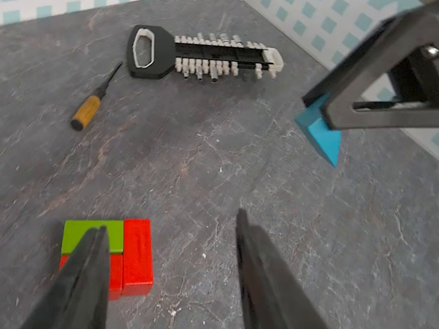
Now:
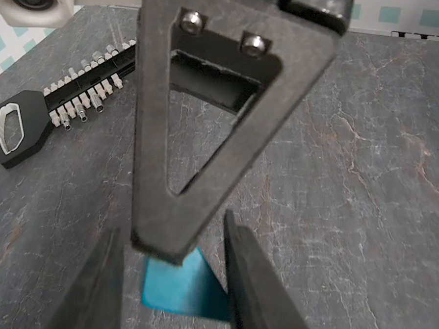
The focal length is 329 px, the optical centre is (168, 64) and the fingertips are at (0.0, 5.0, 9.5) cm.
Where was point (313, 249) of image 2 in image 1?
[333, 285]
